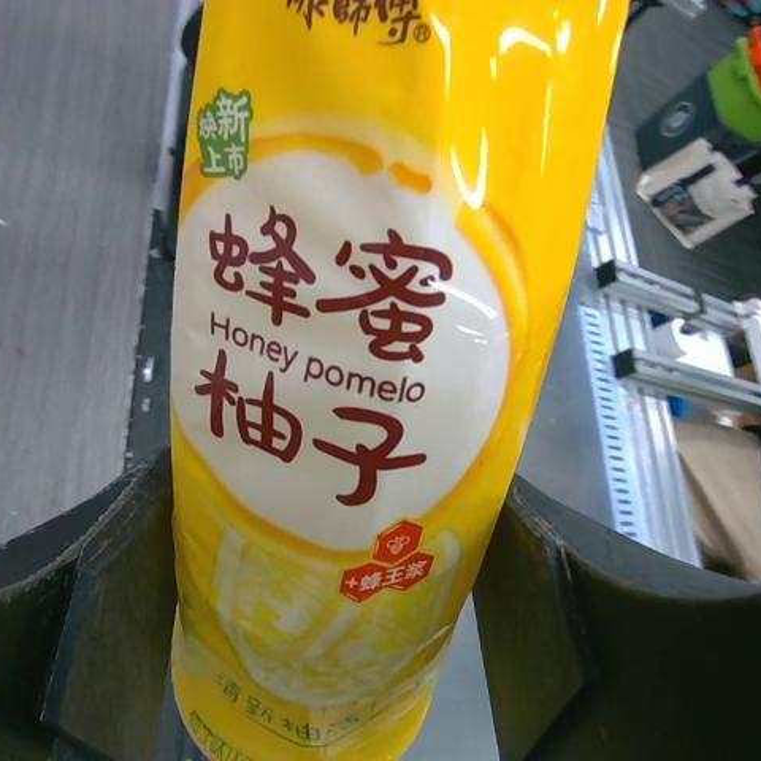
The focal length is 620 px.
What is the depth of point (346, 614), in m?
0.10
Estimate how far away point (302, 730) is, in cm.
11.6
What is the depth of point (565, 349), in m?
0.66
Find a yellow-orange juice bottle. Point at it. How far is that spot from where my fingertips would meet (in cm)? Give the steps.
Where the fingertips would meet: at (325, 460), depth ≈ 14.9 cm
Yellow-orange juice bottle: at (392, 154), depth ≈ 6.7 cm
Ahead = object depth − fingertip depth = 6.7 − 14.9 = -8.2 cm
Right of the fingertips ≈ 0.9 cm
Down from the fingertips ≈ -4.3 cm
Distance = √(ahead² + right² + down²) = √((-8.2)² + 0.9² + (-4.3)²) = 9.3 cm
